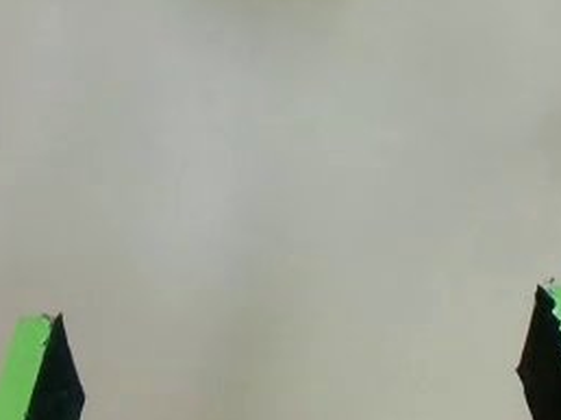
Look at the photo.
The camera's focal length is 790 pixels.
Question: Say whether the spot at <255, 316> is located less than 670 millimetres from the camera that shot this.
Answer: Yes

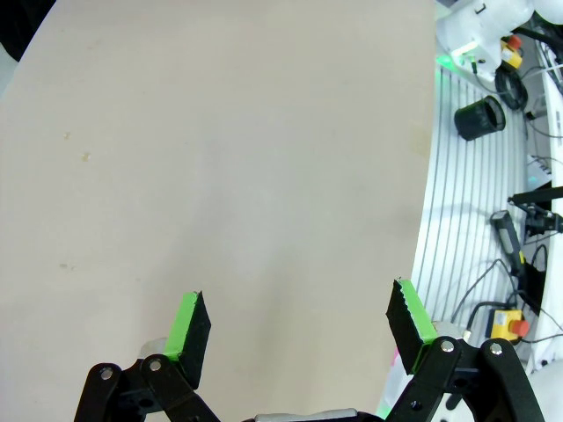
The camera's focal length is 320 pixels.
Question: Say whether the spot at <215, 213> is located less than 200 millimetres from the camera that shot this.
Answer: No

